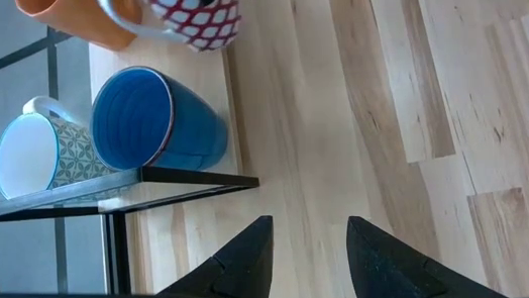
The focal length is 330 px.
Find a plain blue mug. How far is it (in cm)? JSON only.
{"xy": [157, 127], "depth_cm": 31.6}
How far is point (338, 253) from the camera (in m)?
0.333
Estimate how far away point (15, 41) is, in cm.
194.7
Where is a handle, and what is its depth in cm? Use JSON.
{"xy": [41, 104], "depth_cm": 31.7}
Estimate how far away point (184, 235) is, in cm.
40.1
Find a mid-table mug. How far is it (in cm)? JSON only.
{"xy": [198, 13], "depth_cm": 28.2}
